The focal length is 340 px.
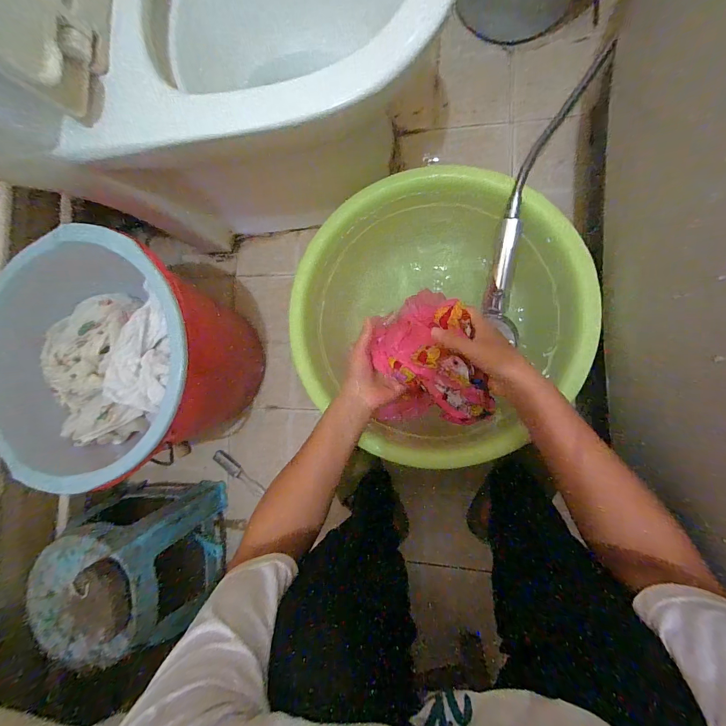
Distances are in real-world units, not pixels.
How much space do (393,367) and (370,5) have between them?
0.50 metres

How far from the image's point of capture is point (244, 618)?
27.1cm

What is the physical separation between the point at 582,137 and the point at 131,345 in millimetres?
887

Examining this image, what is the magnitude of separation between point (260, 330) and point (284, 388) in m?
0.14

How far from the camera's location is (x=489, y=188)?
0.56 meters

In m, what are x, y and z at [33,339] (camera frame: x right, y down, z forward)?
(-0.543, -0.039, 0.561)

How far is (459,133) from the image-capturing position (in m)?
0.73

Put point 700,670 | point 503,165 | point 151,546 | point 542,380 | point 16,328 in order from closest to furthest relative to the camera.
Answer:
1. point 700,670
2. point 542,380
3. point 16,328
4. point 151,546
5. point 503,165

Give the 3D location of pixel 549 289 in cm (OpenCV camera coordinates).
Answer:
(28.3, -11.2, 51.7)

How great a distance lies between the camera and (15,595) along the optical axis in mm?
598

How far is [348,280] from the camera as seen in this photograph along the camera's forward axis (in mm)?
617

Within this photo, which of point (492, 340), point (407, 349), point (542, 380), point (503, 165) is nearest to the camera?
point (542, 380)

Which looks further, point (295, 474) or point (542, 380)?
point (295, 474)

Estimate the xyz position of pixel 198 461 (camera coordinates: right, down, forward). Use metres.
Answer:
(-0.384, 0.230, 0.794)

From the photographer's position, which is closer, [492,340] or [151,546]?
[492,340]

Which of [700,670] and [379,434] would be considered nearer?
[700,670]

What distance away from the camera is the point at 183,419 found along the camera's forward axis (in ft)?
2.52

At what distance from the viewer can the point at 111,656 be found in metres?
0.54

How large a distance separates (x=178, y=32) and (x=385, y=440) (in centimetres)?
63.7

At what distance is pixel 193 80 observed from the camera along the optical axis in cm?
47.6

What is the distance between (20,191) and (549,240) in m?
0.88

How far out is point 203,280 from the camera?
0.75m

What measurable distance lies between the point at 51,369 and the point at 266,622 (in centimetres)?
52.1
